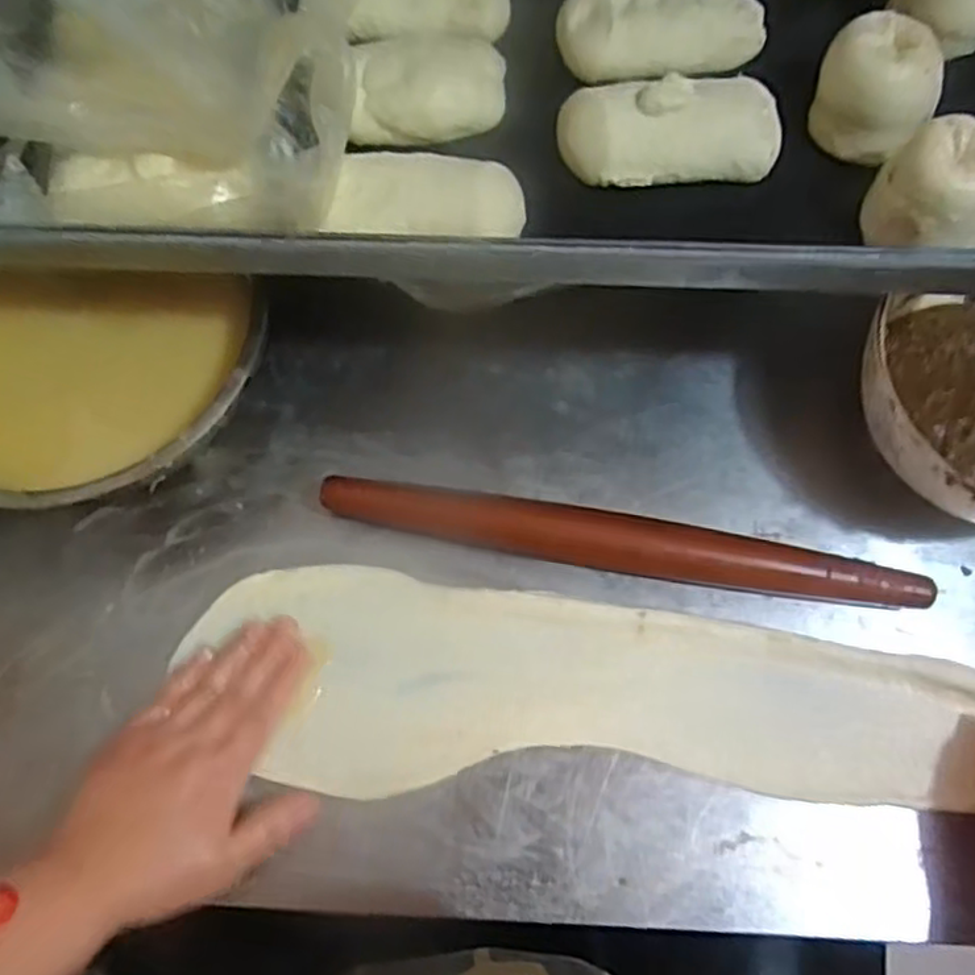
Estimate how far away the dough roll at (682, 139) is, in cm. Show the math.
Opposite edges: (556, 136), (781, 127)
Actual size ≈ 11.5 cm
Apparent size = √((781 - 556)² + (136 - 127)²) = 225 px
Focal length ≈ 800 px
Distance from the camera = focal length × actual size / apparent size = 800 × 11.5 / 225 = 40.9 cm
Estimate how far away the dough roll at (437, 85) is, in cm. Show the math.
Opposite edges: (355, 91), (505, 91)
Actual size ≈ 7.9 cm
Apparent size = 505 - 355 = 150 px
Distance from the camera = focal length × actual size / apparent size = 800 × 7.9 / 150 = 42.1 cm
